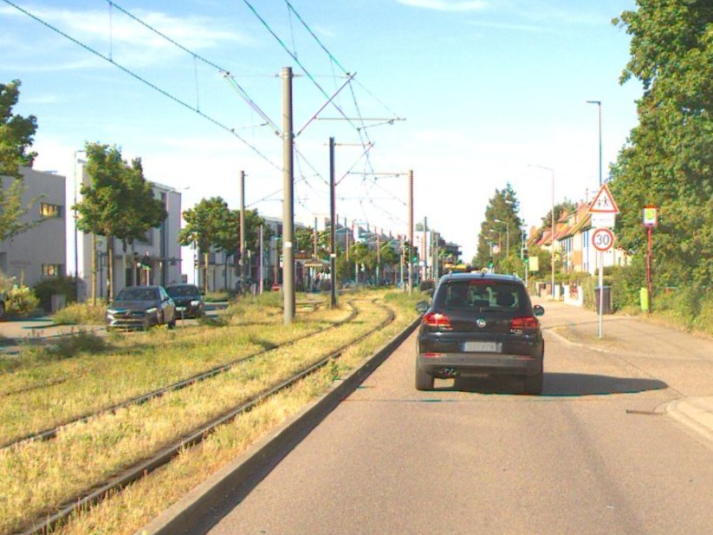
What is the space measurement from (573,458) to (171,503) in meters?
4.46

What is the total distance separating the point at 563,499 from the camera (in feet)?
33.0

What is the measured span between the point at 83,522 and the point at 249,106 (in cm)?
3262

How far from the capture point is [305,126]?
40.9 m

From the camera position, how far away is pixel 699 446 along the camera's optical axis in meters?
13.7

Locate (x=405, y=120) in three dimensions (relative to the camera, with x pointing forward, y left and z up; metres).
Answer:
(41.13, -1.43, 4.09)

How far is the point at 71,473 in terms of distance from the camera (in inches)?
438

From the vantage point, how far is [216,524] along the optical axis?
9.04m

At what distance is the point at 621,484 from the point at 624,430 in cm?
417

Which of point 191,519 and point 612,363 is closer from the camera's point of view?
point 191,519

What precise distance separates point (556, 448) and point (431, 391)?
6.36m

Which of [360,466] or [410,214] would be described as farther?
[410,214]

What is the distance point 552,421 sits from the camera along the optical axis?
1598 cm

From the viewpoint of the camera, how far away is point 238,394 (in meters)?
18.2

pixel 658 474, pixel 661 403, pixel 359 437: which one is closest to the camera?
pixel 658 474

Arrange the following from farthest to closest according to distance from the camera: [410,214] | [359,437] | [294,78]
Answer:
[410,214] > [294,78] > [359,437]

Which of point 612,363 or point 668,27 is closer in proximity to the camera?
point 612,363

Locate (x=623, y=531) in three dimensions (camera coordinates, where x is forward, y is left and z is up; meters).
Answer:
(8.89, -1.72, -1.62)

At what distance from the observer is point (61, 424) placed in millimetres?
15200

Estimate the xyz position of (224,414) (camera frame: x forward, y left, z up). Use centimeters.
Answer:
(1619, 148, -158)

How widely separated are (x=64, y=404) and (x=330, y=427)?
3955 mm

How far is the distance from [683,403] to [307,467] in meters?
7.92

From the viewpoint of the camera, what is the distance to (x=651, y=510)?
972 centimetres
